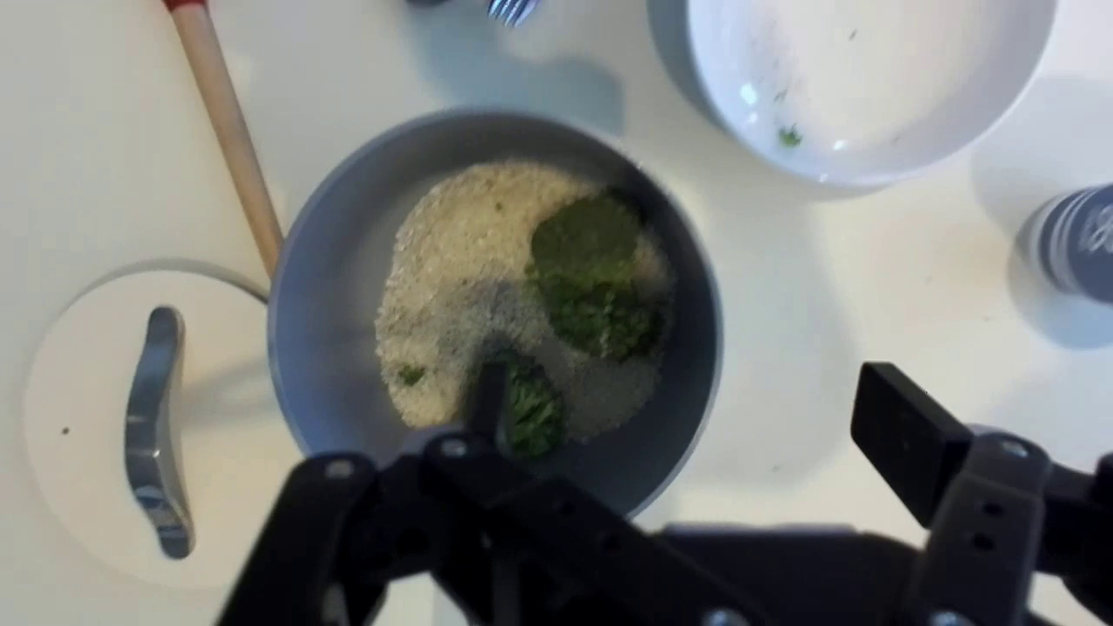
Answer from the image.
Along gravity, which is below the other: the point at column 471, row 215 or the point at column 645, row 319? point at column 471, row 215
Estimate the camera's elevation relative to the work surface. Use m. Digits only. 0.387
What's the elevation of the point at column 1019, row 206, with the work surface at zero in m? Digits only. 0.000
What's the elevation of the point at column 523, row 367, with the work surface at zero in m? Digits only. 0.020
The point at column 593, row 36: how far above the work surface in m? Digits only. 0.000
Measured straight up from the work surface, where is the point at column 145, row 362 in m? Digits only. 0.025
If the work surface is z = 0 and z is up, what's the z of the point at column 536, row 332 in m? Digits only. 0.017
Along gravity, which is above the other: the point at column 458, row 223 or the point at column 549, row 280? point at column 549, row 280
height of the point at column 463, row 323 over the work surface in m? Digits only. 0.018
